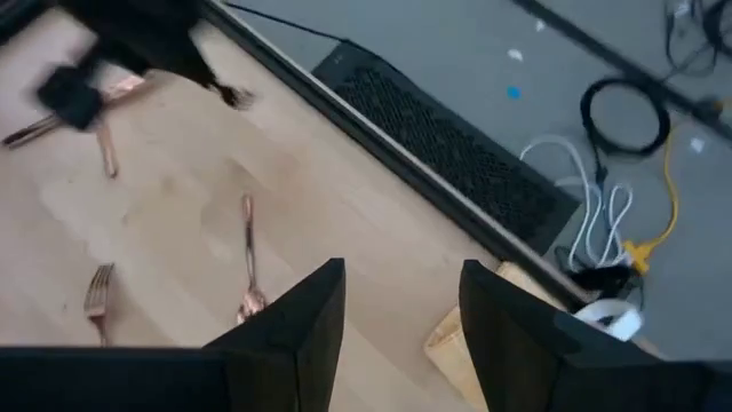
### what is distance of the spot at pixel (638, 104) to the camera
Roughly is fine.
1368 millimeters.

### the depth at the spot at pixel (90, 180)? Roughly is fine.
443 millimeters.

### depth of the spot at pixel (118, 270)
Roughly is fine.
416 millimeters.

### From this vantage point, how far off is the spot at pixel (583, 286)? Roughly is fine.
422 millimeters.

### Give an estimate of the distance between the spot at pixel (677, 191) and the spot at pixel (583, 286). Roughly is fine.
1251 millimeters.

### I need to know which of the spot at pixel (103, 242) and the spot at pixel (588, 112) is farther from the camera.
The spot at pixel (588, 112).

